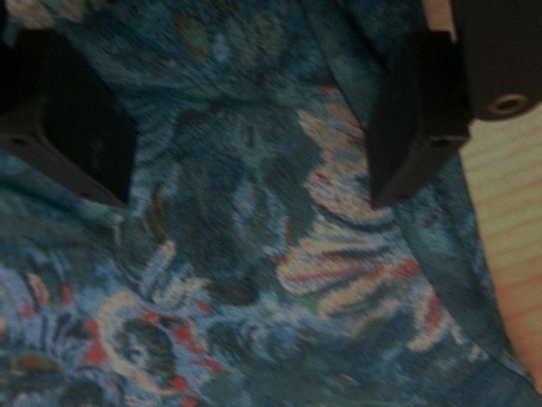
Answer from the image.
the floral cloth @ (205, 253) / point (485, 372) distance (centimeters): 11
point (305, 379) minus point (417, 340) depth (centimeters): 2
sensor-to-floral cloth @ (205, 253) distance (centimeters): 11
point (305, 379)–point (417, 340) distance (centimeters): 5
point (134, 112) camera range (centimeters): 9
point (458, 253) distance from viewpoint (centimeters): 10
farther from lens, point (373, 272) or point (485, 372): point (485, 372)
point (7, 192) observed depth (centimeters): 10
